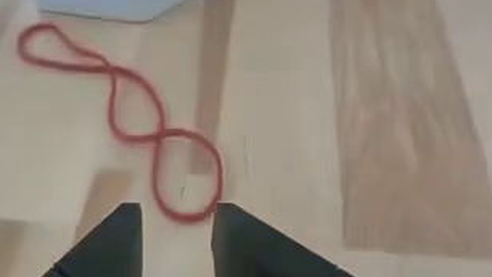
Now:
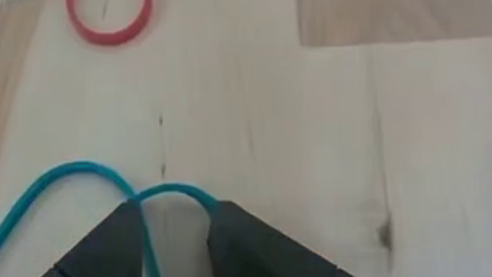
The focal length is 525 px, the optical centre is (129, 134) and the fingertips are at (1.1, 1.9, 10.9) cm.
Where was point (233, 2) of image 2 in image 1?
[289, 200]
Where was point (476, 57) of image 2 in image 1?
out of view
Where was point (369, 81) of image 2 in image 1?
out of view
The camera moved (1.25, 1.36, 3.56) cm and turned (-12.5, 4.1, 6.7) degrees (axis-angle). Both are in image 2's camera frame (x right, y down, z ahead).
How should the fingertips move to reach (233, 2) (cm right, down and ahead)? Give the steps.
Match in image 1: (289, 200)
Lens distortion: small
Corrected for the turn = (289, 200) rotated by (12.5, -4.1, -6.7) degrees = (249, 68)
Shift in y = 68 - 2 = 66 px
Pixels from centre = 68 - 134 = -66 px
Depth = (focal length × move down - pixels from centre × move ahead) / shift = (525 × 1.36 - (-66) × 3.56) / 66 = (714 - (-234.96)) / 66 = 948.96 / 66 = 14.4 cm
Right of the camera = (x - centre x) × depth / focal length = (233 - 129) × 14.4 / 525 = 2.9 cm
Down from the camera = (y - centre y) × depth / focal length = (2 - 134) × 14.4 / 525 = -3.6 cm
From the fingertips = (right, down, depth) - fingertips = (2.9, -3.6, 14.4) - (1.1, 1.9, 10.9) = (1.8, -5.5, 3.5) cm
Is that point where the fingertips would close? no
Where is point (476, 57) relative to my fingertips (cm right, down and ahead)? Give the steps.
Match in image 1: out of view, so can't triangulate
Depth ≈ 12.1 cm
Right of the camera = (x - centre x) × depth / focal length = (476 - 129) × 12.1 / 525 = 8.0 cm
Down from the camera = (y - centre y) × depth / focal length = (57 - 134) × 12.1 / 525 = -1.8 cm
From the fingertips = (right, down, depth) - fingertips = (8.0, -1.8, 12.1) - (1.1, 1.9, 10.9) = (6.9, -3.7, 1.2) cm
Is that point where the fingertips would close? no
